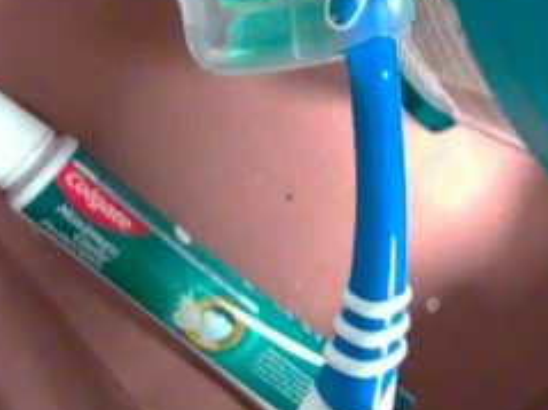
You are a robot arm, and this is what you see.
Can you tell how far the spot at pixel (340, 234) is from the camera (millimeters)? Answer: 216 mm or so.
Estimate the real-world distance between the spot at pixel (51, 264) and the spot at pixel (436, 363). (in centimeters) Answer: About 12 cm apart.
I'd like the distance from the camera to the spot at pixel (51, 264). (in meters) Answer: Roughly 0.20 m.
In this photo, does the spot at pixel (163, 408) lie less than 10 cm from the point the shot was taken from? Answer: No.
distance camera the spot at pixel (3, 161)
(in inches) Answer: 7 in or so.
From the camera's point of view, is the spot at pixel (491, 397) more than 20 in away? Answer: No.
